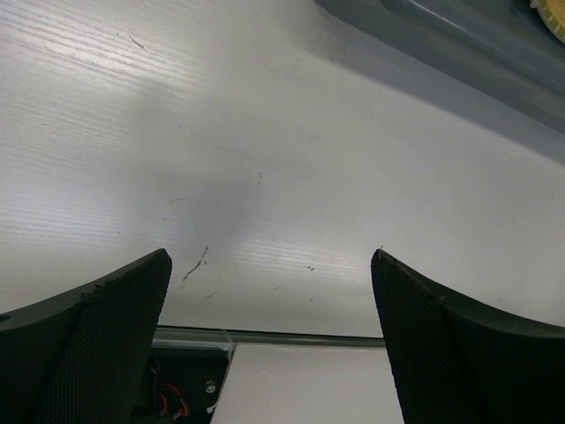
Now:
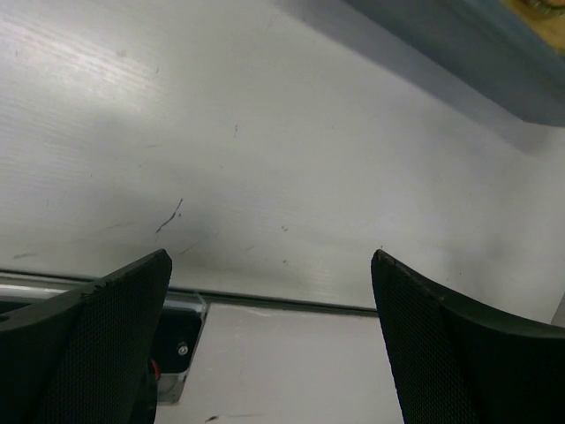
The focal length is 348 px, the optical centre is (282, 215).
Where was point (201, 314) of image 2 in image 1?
[228, 352]
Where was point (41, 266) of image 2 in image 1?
hidden
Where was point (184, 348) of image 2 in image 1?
[212, 387]
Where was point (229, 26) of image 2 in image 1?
[252, 74]
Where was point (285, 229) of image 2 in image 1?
[312, 269]
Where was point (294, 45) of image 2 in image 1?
[320, 86]
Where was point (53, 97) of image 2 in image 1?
[81, 161]
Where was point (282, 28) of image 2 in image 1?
[308, 70]
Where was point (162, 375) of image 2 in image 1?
[191, 413]
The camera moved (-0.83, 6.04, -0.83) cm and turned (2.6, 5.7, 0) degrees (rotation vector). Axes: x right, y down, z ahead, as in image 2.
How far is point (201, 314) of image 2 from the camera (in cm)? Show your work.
Same point in image 1: (228, 352)
Lens distortion: small
Corrected for the turn = (228, 352) rotated by (-2.6, -5.7, 0) degrees = (190, 374)
Parallax in y = 374 - 314 = 60 px
Pixels from centre = 374 - 215 = 159 px
Depth = (focal length × move down - pixels from centre × move ahead) / parallax = (348 × 6.04 - 159 × (-0.83)) / 60 = (2101.92 - (-131.97)) / 60 = 2233.89 / 60 = 37.2 cm
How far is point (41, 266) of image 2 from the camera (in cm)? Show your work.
Same point in image 1: hidden, so can't triangulate
Depth ≈ 29.2 cm
